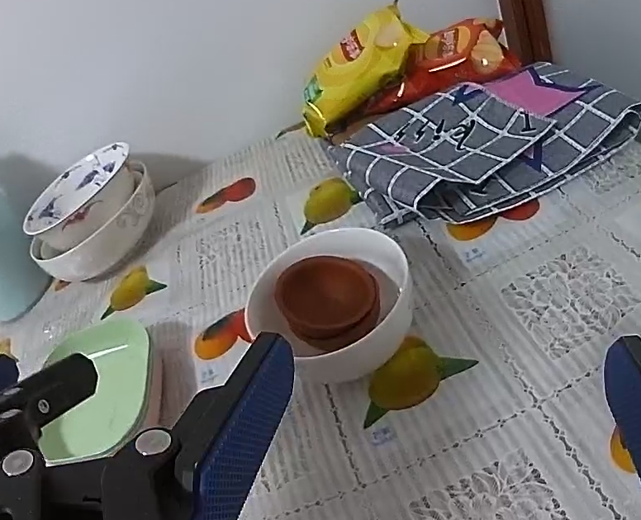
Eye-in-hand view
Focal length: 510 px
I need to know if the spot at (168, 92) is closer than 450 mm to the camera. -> no
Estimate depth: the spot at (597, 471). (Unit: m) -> 0.239 m
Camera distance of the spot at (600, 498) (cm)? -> 22.7 cm
